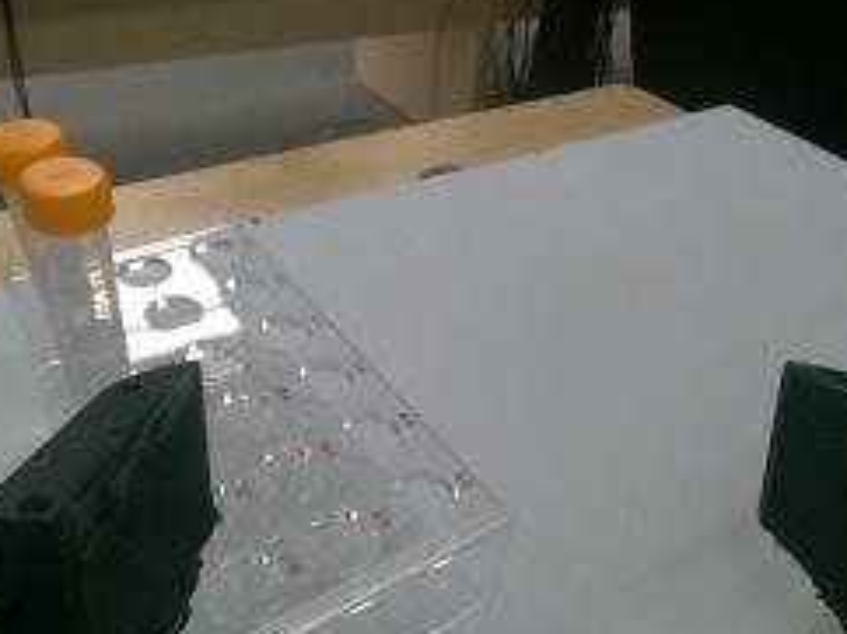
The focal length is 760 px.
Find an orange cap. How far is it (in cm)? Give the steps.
Position in the image: (61, 183)
Endpoints: (24, 203), (111, 189)
Apparent size = √((111 − 24)² + (203 − 189)²) = 88 px
Actual size ≈ 2.0 cm
Distance = focal length × actual size / apparent size = 760 × 2.0 / 88 = 17.3 cm
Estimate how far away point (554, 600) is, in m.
0.25
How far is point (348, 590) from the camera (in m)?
0.17
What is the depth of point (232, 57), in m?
2.35
